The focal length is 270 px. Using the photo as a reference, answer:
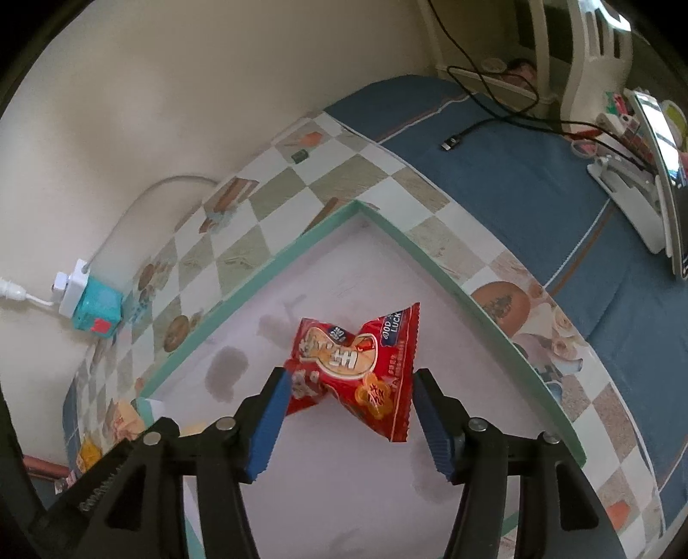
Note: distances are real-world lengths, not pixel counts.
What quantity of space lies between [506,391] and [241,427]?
140 mm

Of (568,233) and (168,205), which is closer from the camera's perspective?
(568,233)

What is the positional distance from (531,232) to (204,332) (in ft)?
0.910

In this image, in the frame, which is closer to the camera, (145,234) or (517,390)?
(517,390)

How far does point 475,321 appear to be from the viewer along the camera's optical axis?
0.145 metres

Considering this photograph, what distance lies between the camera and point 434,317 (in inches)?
6.46

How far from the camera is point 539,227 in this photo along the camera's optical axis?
0.160 m

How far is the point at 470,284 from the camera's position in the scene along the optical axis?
0.546 ft

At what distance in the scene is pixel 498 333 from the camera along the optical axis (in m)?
0.124

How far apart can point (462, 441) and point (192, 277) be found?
0.315 m

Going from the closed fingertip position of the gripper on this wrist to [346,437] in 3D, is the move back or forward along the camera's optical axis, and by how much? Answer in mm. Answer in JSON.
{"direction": "forward", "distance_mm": 25}

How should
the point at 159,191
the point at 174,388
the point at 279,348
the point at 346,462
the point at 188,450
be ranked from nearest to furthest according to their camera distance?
1. the point at 188,450
2. the point at 346,462
3. the point at 279,348
4. the point at 174,388
5. the point at 159,191

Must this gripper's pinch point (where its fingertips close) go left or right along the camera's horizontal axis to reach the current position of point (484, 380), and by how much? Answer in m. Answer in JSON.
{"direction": "right", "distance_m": 0.079}

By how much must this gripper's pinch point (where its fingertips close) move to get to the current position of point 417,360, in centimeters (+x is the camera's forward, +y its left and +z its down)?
(2.8, -4.1, -0.1)

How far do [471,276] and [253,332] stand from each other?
0.175 metres

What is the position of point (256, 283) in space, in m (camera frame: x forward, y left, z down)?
(0.199, 0.073, -0.016)

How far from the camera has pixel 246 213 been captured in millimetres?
284

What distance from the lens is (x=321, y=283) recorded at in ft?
0.671

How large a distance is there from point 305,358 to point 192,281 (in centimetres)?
21.7

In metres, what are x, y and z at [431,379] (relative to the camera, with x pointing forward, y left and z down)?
(0.098, -0.033, 0.030)

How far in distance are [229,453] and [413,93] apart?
1.405 ft

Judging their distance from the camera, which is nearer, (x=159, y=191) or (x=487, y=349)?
(x=487, y=349)

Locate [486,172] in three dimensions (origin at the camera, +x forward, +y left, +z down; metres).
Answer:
(0.195, -0.124, -0.119)

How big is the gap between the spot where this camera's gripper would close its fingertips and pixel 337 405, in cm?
4.7

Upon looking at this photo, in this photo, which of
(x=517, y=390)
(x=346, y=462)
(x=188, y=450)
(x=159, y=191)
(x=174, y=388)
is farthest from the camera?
(x=159, y=191)

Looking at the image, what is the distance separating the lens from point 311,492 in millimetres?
145

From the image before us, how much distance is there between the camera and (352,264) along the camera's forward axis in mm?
201
